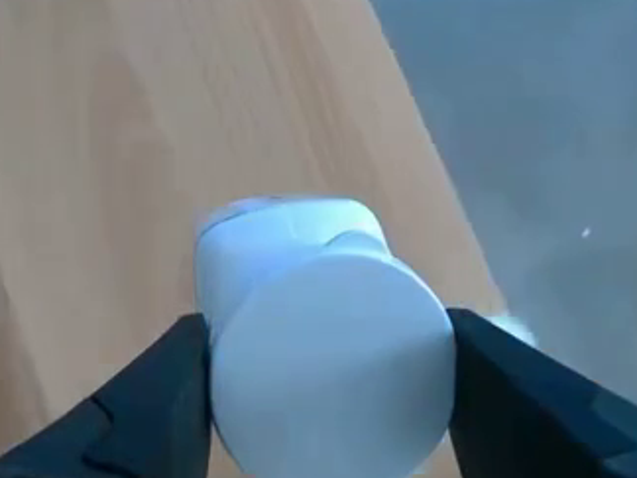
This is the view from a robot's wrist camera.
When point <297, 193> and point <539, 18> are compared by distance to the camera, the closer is point <297, 193>.
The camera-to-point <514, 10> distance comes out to 158.4 cm.
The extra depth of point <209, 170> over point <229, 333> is 18.1 cm.
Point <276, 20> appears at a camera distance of 29.3 cm.
